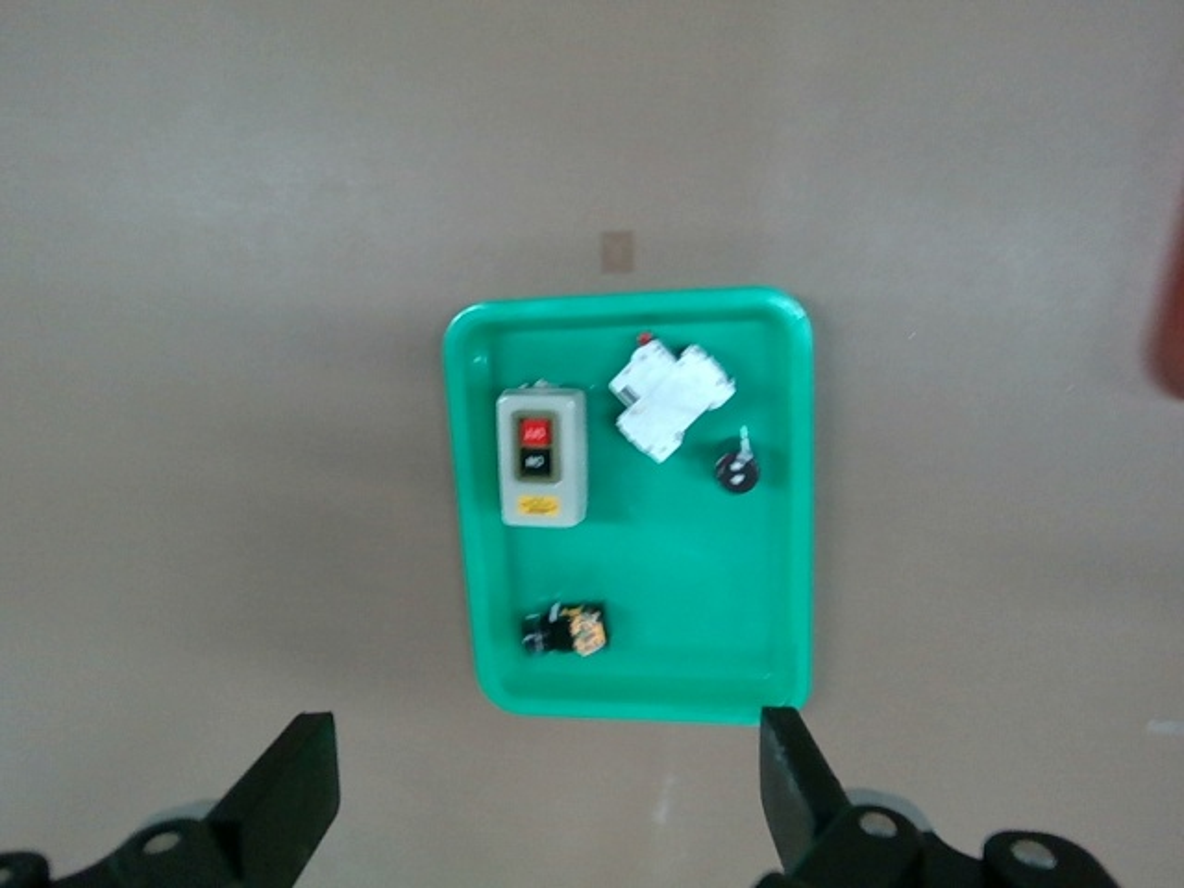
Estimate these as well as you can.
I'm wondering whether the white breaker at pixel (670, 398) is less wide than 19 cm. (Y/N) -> Y.
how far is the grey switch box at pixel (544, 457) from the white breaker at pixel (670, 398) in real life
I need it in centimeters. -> 9.6 cm.
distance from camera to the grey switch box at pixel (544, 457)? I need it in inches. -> 19.7 in.
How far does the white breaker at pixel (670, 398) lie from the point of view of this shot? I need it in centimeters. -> 49.2 cm.
